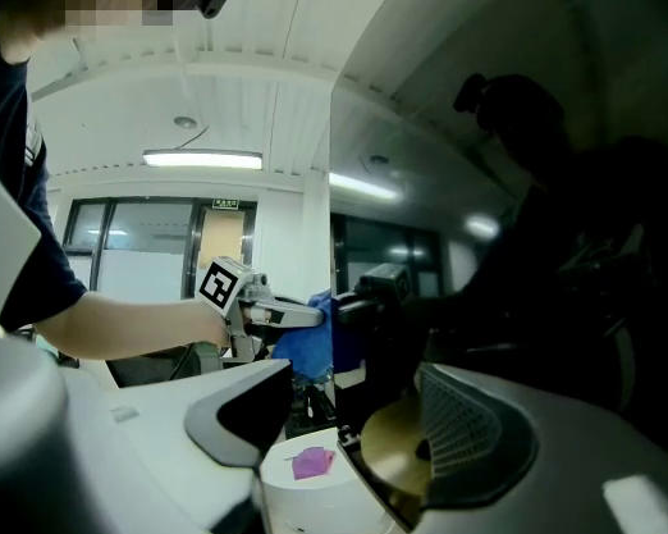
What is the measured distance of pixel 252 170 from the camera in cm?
246.8

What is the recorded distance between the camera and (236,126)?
1670 mm

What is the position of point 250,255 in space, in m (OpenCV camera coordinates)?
(-1.210, -0.167, 2.705)

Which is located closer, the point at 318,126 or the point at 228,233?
the point at 318,126

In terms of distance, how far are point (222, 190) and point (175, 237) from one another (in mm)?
970

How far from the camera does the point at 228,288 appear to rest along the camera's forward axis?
255mm

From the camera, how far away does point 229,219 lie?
2.690 meters

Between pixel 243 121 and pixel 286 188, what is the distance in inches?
42.50

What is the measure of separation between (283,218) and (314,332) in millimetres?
2556

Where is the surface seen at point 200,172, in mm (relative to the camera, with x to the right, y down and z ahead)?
(-1841, -1280, 2250)

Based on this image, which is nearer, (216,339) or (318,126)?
(216,339)

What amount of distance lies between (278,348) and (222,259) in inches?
5.90

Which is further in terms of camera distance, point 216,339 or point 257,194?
point 257,194

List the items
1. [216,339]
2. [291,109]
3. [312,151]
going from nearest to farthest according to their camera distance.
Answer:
[216,339] → [291,109] → [312,151]

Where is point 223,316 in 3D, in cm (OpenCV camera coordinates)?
(-15.9, 7.0, 25.6)

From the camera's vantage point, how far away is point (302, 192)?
2.689m

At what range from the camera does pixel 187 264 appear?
240.5cm

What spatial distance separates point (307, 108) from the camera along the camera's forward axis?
5.034 ft

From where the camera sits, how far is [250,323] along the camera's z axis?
0.884 ft

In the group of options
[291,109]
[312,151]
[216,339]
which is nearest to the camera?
[216,339]

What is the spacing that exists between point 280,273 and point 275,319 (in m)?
2.320

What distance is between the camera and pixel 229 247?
264.1 cm

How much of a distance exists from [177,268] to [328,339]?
3.064 meters
